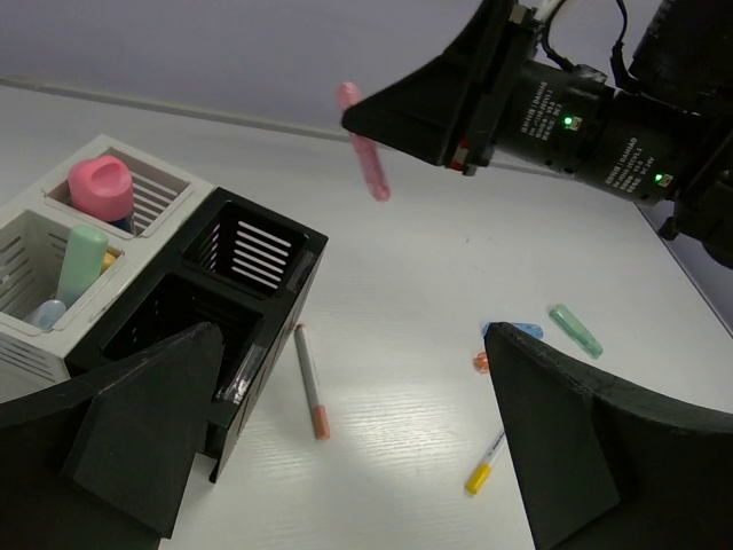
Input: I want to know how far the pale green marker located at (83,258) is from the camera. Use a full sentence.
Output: Looking through the camera, the pale green marker located at (83,258) is about 28.8 cm away.
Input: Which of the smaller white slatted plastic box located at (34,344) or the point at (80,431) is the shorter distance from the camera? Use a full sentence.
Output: Of the smaller white slatted plastic box located at (34,344) and the point at (80,431), the one in front from the camera's view is the point at (80,431).
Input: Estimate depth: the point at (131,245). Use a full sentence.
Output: Relative to the camera, the point at (131,245) sits at a depth of 32.4 cm.
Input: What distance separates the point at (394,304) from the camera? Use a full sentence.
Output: The distance between the lens and the point at (394,304) is 54.3 cm.
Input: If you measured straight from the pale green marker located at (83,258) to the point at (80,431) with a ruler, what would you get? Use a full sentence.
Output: The vector from the pale green marker located at (83,258) to the point at (80,431) has a length of 25.3 cm.
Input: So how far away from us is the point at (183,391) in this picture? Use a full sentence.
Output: The photo places the point at (183,391) at a depth of 12.1 cm.
